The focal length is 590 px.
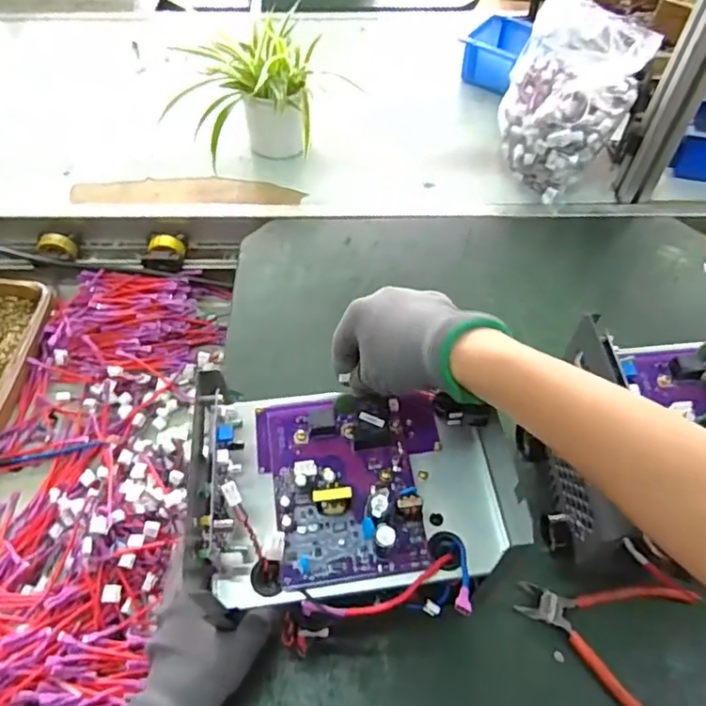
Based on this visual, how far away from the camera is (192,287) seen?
2.562 ft

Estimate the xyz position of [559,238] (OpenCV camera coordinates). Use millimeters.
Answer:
(269, -151, 761)

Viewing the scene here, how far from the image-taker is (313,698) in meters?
0.48

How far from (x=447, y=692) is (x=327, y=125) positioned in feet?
2.43

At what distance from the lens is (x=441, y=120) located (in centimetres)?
90.8

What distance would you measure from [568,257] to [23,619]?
716 mm

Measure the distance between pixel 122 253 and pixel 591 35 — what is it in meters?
0.67

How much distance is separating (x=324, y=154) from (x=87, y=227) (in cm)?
34.8

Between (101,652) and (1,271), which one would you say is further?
(1,271)

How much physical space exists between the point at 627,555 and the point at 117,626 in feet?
1.53

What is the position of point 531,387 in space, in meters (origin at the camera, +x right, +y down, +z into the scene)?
(0.099, 0.019, 0.329)

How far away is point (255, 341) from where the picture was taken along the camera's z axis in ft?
2.14

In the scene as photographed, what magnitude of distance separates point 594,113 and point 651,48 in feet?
0.29

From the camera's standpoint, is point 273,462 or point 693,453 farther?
point 273,462

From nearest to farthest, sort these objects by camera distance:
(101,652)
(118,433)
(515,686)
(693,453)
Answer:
(693,453) → (515,686) → (101,652) → (118,433)

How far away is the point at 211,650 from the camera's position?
0.43 metres

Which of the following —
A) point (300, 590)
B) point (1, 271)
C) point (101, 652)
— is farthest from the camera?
point (1, 271)

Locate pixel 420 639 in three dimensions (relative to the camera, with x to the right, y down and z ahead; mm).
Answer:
(56, 236, 498)

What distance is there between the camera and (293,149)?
32.02 inches

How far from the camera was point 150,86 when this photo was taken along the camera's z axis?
0.94 meters

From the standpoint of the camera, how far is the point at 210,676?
0.42 m

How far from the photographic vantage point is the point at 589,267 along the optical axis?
0.73 m

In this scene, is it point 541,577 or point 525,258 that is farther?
point 525,258
